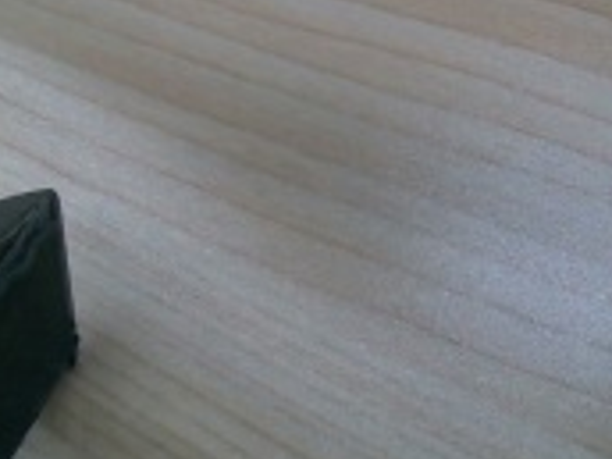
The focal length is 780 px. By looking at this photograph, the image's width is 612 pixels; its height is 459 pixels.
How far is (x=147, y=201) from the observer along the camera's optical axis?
11.2 centimetres

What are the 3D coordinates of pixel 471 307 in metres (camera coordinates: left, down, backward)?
(-0.022, 0.010, -0.103)

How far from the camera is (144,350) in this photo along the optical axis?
0.338ft

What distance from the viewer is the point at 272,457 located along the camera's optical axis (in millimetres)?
97

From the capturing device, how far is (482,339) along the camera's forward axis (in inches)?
3.98

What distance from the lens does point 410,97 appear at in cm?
11.6

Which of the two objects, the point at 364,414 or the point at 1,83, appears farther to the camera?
the point at 1,83

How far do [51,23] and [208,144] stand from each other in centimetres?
3.5

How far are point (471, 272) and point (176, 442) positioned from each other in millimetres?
44

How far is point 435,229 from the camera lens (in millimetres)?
107

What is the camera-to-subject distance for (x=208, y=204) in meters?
0.111

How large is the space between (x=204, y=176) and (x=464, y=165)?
38 millimetres

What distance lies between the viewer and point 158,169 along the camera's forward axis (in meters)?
0.114

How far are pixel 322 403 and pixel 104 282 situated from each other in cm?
3.4

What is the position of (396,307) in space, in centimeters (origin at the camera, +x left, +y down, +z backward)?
(-1.2, 1.0, -10.3)

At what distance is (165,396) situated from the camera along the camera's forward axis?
101 mm

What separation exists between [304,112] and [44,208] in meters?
0.046

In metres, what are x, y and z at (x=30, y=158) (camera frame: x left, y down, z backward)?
(0.040, -0.011, -0.115)

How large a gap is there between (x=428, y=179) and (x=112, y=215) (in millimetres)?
45
